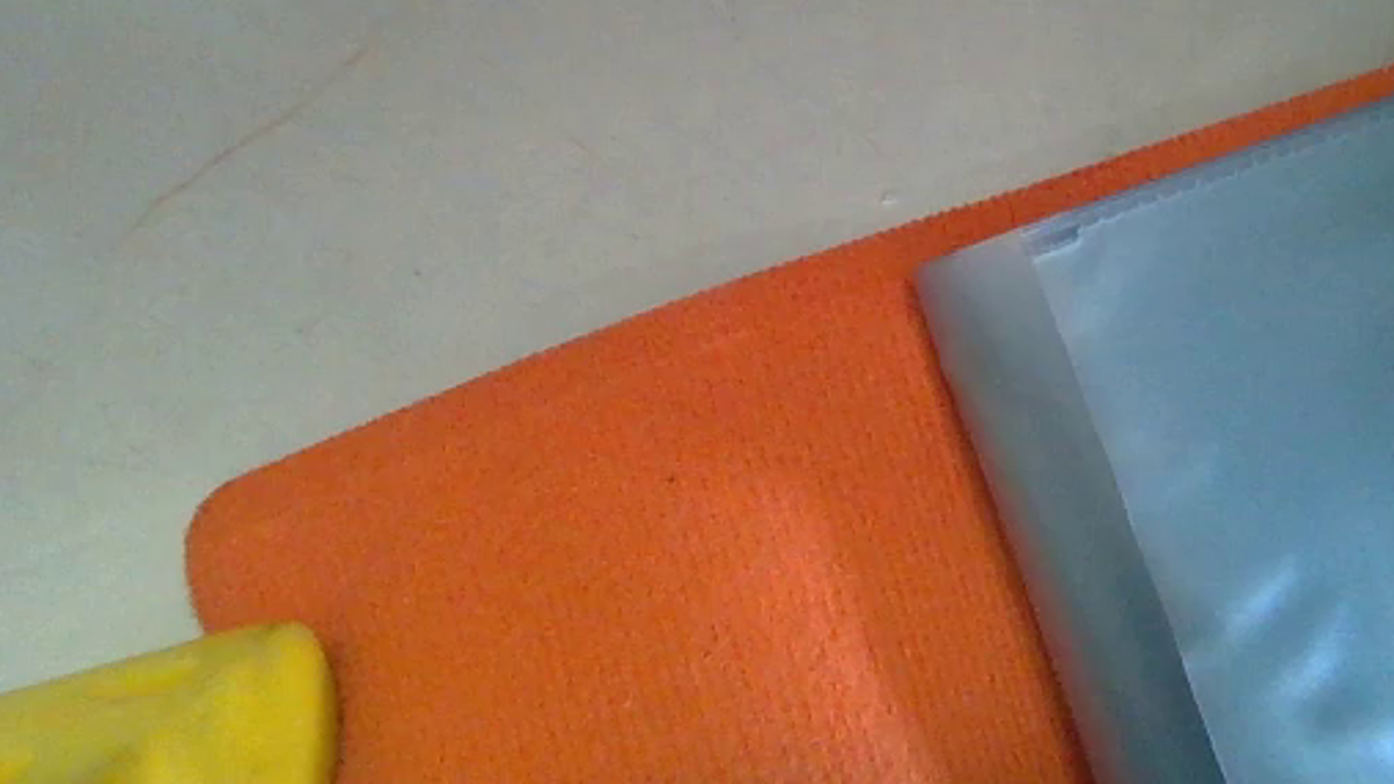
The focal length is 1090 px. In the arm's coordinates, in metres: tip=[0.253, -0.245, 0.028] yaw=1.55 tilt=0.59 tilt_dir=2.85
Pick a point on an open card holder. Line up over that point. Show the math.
Open card holder: at (1321, 444)
Going straight down, the gripper lands at: (853, 652)
Gap right in the picture ≈ 0.046 m
Gap up in the picture ≈ 0.019 m
Picture right, in the arm's axes = (cos(yaw), sin(yaw)) = (cos(1.55), sin(1.55)) = (0.021, 1.000)
Picture up, in the arm's axes = (-sin(yaw), cos(yaw)) = (-1.000, 0.021)
Move = gap right × picture right + gap up × picture up = 0.046 × (0.021, 1.000) + 0.019 × (-1.000, 0.021) = (-0.018, 0.046) m
New position = tip + move = (0.253, -0.245) + (-0.018, 0.046) = (0.235, -0.199) m
Distance to move = √((-0.018)² + 0.046²) = 0.049 m
Lined up before moving (within 0.02 m)? 0.049 ≥ 0.02, so no
